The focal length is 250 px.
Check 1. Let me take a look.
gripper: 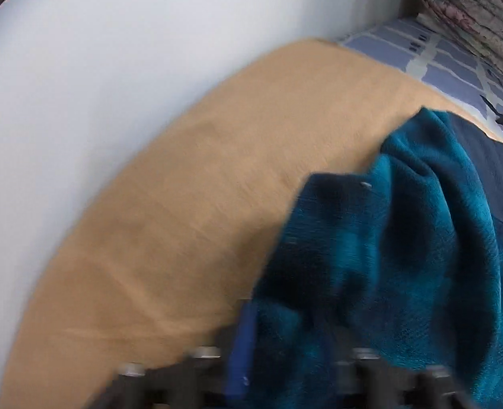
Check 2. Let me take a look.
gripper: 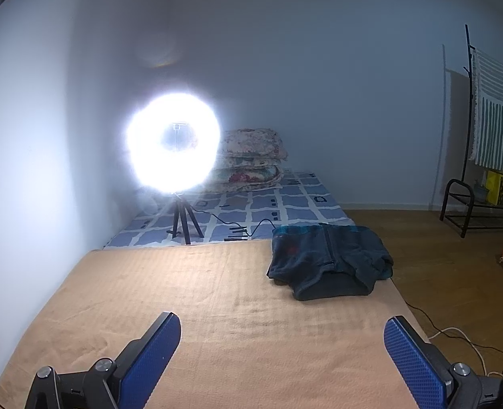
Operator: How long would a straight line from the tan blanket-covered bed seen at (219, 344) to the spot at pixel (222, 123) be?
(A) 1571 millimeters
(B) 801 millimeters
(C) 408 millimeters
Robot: A
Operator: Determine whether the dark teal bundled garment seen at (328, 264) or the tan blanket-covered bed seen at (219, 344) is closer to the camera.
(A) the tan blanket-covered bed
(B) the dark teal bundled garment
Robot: A
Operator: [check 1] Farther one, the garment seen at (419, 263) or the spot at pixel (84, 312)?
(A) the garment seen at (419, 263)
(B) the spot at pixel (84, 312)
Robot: B
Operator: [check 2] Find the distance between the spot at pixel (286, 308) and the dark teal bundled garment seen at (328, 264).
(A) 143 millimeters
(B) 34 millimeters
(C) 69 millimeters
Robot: A
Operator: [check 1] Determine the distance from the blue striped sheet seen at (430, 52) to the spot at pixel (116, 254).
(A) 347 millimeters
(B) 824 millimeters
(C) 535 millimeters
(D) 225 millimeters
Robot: C
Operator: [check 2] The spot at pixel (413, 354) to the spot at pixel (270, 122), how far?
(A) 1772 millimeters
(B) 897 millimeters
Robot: A
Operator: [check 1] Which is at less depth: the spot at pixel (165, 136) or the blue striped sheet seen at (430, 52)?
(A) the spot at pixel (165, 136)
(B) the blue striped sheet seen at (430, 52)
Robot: A
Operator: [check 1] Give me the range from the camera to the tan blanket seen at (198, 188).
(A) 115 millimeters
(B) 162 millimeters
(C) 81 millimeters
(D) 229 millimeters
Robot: B
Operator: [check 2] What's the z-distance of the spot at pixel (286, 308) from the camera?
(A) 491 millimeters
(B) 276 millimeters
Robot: A
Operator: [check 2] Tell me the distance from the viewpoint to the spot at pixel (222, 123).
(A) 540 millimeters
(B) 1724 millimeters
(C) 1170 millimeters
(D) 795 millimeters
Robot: B
